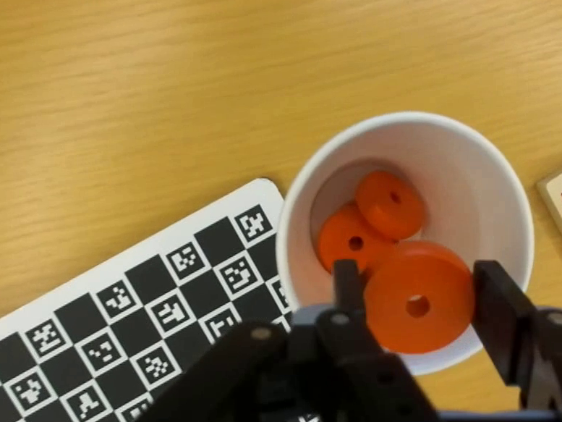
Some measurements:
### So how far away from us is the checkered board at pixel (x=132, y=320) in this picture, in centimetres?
27.9

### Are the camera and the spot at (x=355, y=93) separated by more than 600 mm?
No.

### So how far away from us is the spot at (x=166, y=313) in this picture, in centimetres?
28.0

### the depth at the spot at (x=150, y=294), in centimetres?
27.9

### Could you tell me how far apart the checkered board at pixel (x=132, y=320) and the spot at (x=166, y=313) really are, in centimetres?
1.8

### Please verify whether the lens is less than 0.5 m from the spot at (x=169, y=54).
Yes.

